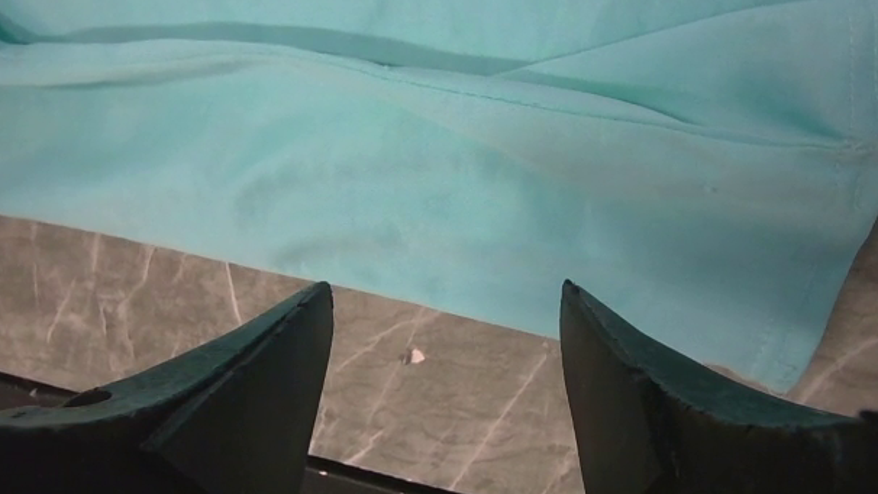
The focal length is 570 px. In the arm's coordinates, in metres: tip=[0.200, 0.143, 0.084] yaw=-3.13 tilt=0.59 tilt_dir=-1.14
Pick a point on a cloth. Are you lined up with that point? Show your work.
Cloth: pixel (460, 97)
Going straight down, the gripper lands at: (504, 213)
Offset right in the picture ≈ -0.018 m
Offset up in the picture ≈ 0.043 m
Picture right, in the arm's axes = (cos(yaw), sin(yaw)) = (cos(-3.13), sin(-3.13)) = (-1.000, -0.012)
Picture up, in the arm's axes = (-sin(yaw), cos(yaw)) = (0.012, -1.000)
Move = offset right · picture right + offset up · picture up = -0.018 · (-1.000, -0.012) + 0.043 · (0.012, -1.000) = (0.019, -0.043) m
Goal = tip + move = (0.200, 0.143) + (0.019, -0.043) = (0.219, 0.100) m
Length of the move = √(0.019² + (-0.043)²) = 0.047 m
Lined up (within 0.02 m)? 0.047 ≥ 0.02, so no
